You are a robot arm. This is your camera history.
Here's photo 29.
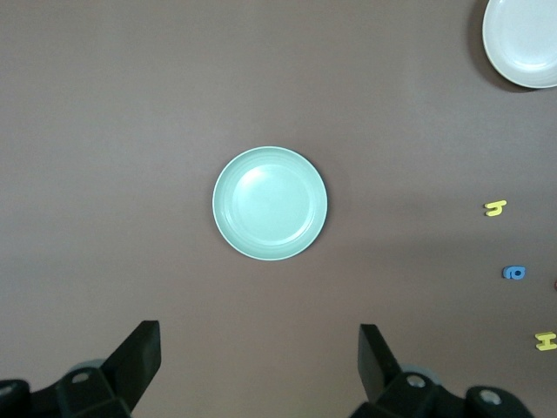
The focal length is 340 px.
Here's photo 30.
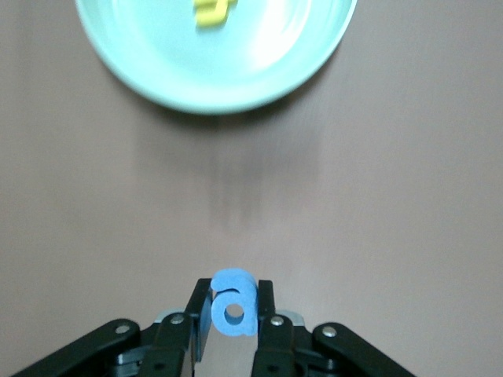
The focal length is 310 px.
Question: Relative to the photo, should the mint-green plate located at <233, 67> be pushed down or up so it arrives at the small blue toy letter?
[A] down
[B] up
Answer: A

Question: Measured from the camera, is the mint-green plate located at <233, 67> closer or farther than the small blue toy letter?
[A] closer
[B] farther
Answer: B

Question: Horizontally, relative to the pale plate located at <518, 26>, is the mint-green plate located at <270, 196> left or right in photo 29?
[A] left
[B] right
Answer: A

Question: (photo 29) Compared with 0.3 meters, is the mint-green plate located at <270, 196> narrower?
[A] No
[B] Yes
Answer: B

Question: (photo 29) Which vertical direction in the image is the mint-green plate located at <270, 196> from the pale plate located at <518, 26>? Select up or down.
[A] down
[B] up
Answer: A

